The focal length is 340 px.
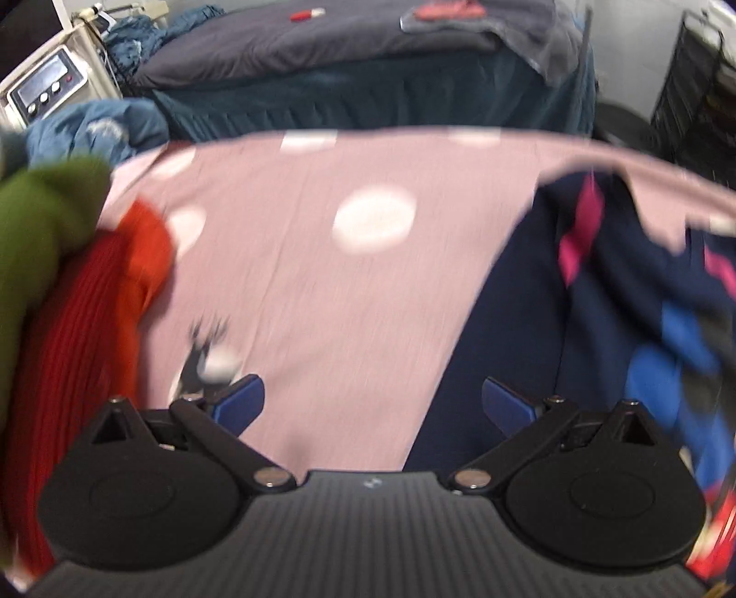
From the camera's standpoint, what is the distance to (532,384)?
0.570ft

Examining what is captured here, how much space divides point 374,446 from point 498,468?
12.6cm

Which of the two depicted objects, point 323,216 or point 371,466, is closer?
point 371,466

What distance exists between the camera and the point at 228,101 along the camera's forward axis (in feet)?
2.666

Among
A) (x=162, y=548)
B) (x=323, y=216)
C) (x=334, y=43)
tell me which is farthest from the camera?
(x=334, y=43)

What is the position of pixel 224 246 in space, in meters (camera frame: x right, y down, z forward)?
(-0.121, -0.042, 0.261)

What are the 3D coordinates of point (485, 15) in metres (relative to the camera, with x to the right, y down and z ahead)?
(0.193, -0.477, 0.405)

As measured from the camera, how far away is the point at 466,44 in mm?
457

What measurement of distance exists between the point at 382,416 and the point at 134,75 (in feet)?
4.488

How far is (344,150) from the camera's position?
0.308 metres

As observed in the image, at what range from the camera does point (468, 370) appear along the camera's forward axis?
18.2cm

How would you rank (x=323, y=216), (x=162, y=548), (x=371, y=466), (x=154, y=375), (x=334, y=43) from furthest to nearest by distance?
(x=334, y=43)
(x=323, y=216)
(x=154, y=375)
(x=371, y=466)
(x=162, y=548)

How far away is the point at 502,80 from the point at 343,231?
0.494 meters

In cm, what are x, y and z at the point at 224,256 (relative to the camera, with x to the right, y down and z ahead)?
(-11.8, -3.3, 25.6)

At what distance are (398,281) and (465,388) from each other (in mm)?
85

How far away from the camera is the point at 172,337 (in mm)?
224

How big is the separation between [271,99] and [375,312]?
807 mm

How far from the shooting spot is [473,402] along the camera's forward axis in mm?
172

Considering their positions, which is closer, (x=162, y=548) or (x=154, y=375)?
(x=162, y=548)

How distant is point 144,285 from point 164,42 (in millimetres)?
1366

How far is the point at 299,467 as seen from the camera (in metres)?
0.176

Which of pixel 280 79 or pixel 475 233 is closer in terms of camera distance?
pixel 475 233

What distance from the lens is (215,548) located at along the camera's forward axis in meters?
0.039
